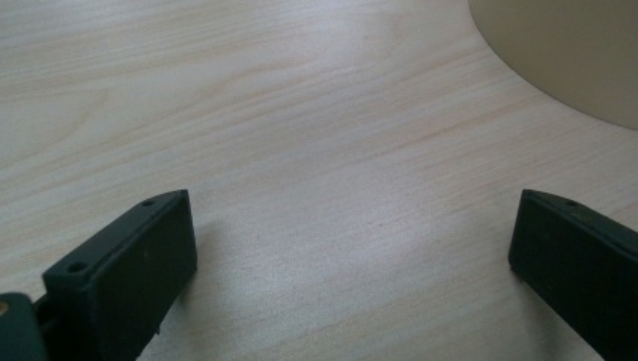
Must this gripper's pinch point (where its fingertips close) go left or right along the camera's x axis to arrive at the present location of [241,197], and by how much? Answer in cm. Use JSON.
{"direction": "left", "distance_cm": 3.6}

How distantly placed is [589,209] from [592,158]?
6.2cm

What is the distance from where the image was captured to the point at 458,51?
0.465ft

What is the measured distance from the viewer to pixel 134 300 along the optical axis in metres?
0.062

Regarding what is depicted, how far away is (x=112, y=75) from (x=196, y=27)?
4.2 cm

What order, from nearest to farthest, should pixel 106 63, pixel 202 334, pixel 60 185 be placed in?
1. pixel 202 334
2. pixel 60 185
3. pixel 106 63

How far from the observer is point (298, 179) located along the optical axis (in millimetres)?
114

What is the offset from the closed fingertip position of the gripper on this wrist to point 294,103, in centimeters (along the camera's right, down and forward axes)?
(-1.9, -3.8, 1.6)

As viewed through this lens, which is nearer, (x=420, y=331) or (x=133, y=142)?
(x=420, y=331)

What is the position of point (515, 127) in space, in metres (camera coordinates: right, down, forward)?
(0.075, -0.021, 0.124)

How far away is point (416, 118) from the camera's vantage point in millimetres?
126

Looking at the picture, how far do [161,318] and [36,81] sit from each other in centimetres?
12.7

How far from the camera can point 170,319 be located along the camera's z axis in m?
0.084

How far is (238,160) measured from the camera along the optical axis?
0.118m

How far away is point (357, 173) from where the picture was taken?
11.5cm

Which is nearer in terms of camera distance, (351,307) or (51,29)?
(351,307)

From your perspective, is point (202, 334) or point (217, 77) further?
point (217, 77)

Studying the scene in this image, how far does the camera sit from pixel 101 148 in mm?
120

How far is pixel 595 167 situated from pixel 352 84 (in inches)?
3.67

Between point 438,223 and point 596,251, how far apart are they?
0.047 metres

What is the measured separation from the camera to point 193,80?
135 millimetres

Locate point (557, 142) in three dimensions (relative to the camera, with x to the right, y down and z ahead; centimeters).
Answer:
(8.9, -1.4, 12.1)

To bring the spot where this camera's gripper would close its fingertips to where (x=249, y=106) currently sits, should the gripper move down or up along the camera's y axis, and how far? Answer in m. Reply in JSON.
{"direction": "up", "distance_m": 0.037}

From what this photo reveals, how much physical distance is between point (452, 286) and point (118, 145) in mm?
126

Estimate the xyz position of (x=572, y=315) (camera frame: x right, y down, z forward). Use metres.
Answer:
(0.054, 0.029, 0.069)

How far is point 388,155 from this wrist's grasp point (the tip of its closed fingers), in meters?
0.023

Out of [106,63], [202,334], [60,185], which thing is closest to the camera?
[202,334]
